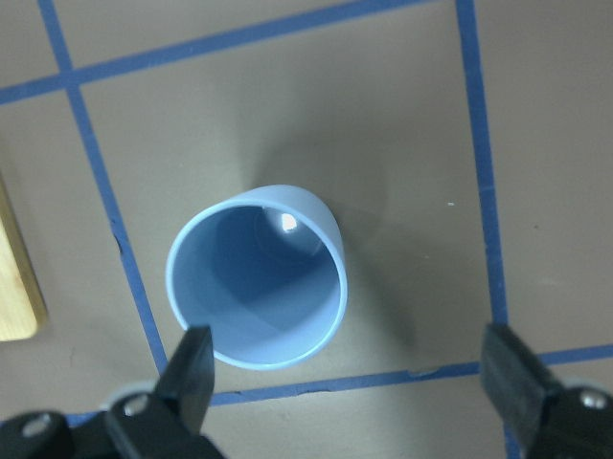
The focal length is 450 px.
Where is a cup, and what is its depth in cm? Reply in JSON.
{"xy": [256, 273], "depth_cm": 27.4}
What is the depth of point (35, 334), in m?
0.330
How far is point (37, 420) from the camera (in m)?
0.094
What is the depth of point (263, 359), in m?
0.204
